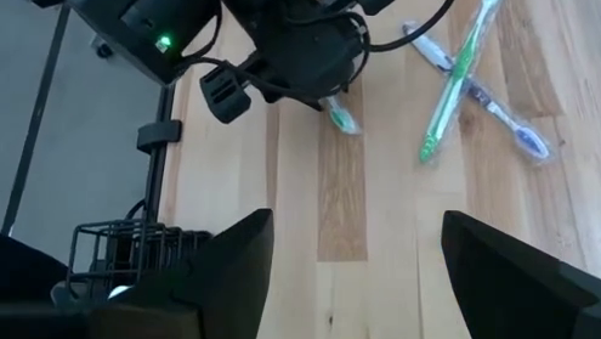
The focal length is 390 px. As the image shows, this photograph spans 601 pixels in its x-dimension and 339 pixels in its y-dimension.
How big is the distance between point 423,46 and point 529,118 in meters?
0.12

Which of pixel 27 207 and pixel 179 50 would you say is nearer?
pixel 179 50

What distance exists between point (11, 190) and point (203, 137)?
5.778 ft

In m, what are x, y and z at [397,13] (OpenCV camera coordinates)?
(0.101, -0.162, 0.400)

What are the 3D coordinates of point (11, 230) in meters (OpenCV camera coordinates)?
(-1.204, 0.252, 1.705)

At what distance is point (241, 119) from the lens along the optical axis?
17.10 inches

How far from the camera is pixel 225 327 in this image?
7.1 centimetres

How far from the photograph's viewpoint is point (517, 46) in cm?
34.4

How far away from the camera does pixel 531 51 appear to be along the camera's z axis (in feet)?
1.11

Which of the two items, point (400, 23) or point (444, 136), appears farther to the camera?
point (400, 23)

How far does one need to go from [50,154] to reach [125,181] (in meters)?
0.47

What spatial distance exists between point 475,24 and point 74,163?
173.3 cm

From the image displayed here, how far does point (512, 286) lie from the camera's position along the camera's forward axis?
7.1cm

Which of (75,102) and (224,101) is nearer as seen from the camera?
(224,101)

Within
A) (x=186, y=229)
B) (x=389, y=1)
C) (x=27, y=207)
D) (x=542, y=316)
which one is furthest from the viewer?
(x=27, y=207)

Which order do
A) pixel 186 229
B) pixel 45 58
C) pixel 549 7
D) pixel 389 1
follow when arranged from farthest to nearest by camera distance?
pixel 45 58 > pixel 186 229 > pixel 549 7 > pixel 389 1

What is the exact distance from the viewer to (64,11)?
6.649 ft

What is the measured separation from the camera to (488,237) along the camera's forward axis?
84 mm

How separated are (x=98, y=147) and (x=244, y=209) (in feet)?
4.85

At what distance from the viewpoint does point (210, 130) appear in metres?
0.45

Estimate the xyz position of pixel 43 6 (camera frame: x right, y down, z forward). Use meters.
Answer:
(-0.401, -0.254, 0.624)

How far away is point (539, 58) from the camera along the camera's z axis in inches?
13.18

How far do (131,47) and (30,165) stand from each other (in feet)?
6.21
